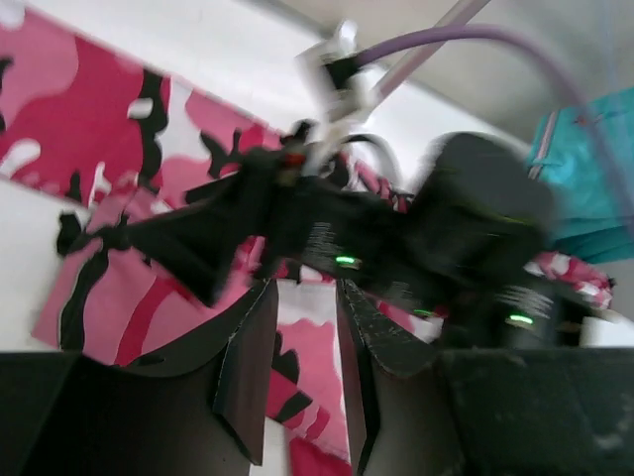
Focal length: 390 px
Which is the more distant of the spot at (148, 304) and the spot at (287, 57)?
the spot at (287, 57)
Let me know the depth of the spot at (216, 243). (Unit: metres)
0.220 metres
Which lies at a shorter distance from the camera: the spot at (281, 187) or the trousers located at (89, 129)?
the spot at (281, 187)
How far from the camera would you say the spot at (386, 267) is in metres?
0.235 metres
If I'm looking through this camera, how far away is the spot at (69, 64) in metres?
0.407 metres
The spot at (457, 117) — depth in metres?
0.748 metres
